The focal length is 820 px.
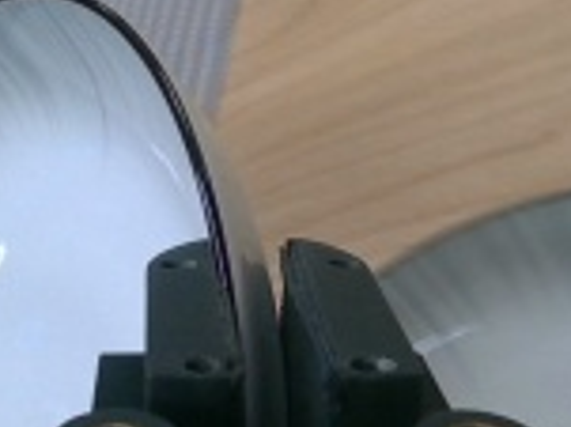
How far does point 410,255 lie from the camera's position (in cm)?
18.5

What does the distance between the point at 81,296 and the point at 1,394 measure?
0.105ft

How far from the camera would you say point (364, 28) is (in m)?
0.302

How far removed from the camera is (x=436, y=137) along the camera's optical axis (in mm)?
257

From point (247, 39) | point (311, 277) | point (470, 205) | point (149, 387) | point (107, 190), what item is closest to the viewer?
point (149, 387)

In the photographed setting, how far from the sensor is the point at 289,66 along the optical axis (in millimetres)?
320

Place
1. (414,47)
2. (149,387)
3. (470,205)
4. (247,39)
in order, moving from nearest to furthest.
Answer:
(149,387) → (470,205) → (414,47) → (247,39)

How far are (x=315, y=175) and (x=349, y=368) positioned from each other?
0.209 metres

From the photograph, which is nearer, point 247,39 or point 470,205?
point 470,205

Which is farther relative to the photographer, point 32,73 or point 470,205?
point 470,205

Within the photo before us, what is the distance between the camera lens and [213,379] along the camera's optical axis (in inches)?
2.87

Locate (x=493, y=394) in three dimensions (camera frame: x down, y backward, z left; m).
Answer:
(0.039, -0.179, -0.043)

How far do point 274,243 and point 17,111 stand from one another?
11.9 centimetres

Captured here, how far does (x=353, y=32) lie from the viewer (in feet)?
0.999

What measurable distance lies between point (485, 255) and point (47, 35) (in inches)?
4.01

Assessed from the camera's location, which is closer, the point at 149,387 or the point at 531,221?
the point at 149,387

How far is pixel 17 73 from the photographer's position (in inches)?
6.94

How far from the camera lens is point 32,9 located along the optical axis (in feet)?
0.550

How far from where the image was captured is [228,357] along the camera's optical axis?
0.250ft

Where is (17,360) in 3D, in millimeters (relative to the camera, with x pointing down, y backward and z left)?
(32, -173, 59)

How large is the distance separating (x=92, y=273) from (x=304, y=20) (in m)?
0.190

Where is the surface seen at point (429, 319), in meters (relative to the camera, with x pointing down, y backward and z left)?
(0.023, -0.185, -0.031)
